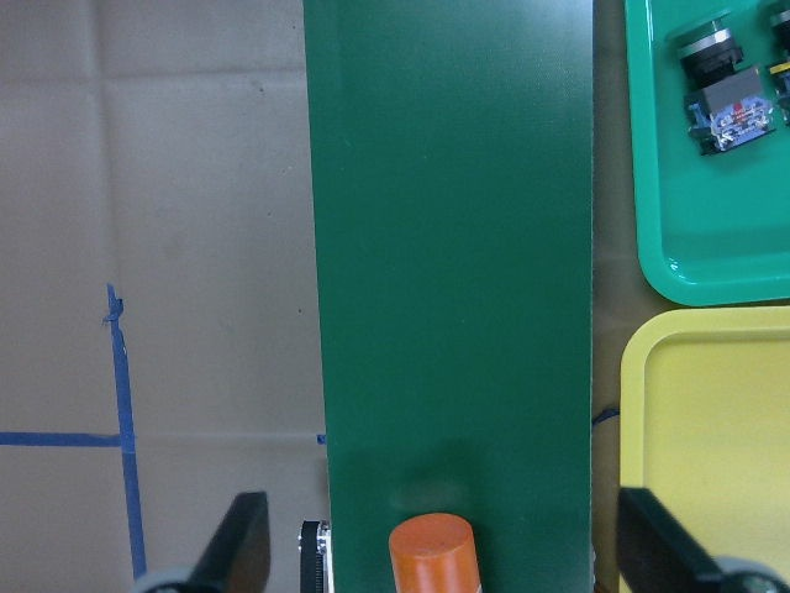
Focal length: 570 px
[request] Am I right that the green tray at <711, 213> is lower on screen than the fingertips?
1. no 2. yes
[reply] 1.
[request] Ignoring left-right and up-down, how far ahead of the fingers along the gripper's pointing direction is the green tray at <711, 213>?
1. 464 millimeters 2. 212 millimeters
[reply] 2.
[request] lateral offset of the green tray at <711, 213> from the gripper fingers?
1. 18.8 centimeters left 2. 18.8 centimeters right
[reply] 2.
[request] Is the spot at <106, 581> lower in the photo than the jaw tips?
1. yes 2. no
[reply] 1.
